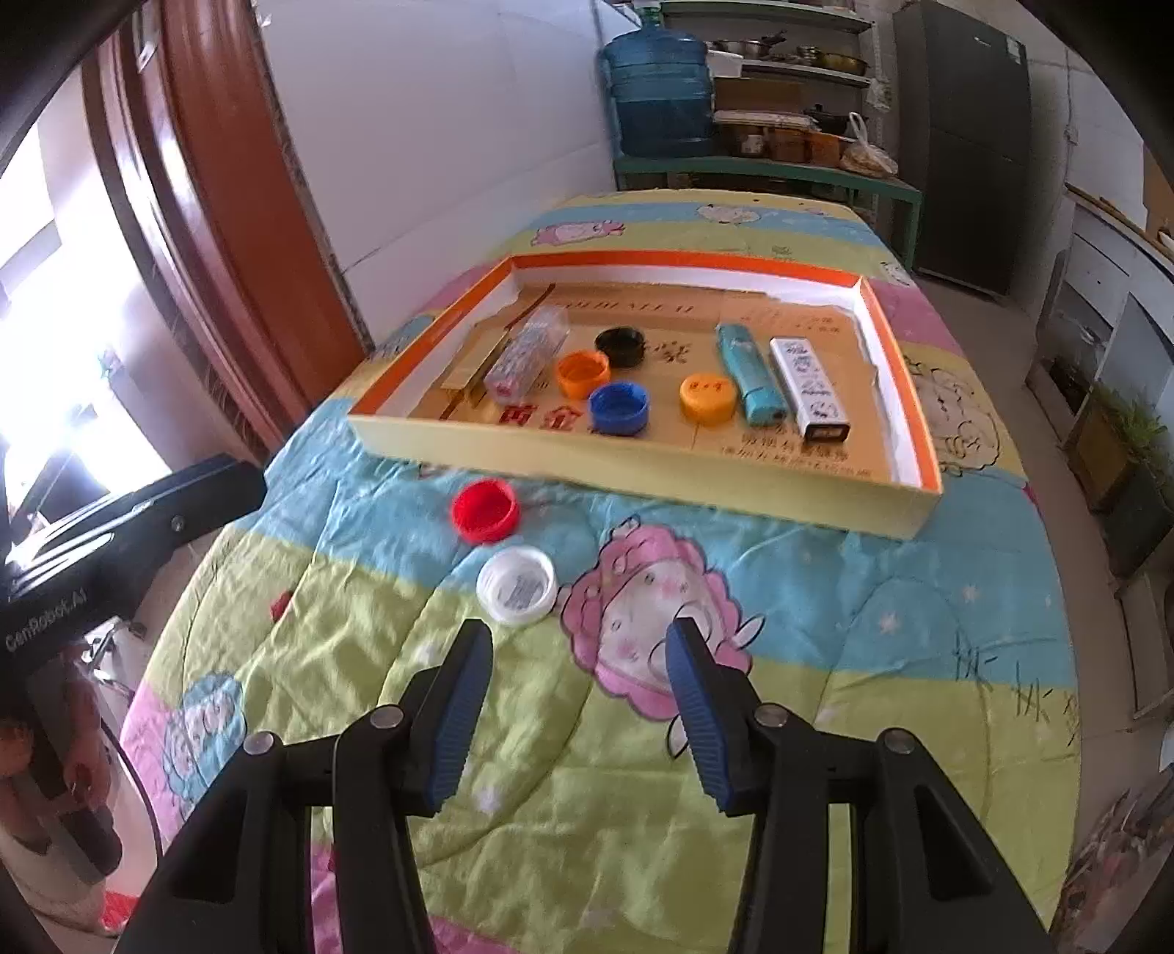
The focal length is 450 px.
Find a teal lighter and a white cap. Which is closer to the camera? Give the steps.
Teal lighter: pixel (764, 405), depth ≈ 20.8 cm
White cap: pixel (515, 584), depth ≈ 17.5 cm
Compare the depths: 17.5 < 20.8
Answer: white cap
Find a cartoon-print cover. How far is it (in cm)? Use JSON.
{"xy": [580, 833], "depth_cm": 11.9}
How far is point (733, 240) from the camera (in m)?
0.407
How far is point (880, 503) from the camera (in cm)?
15.3
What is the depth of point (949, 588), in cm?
14.5
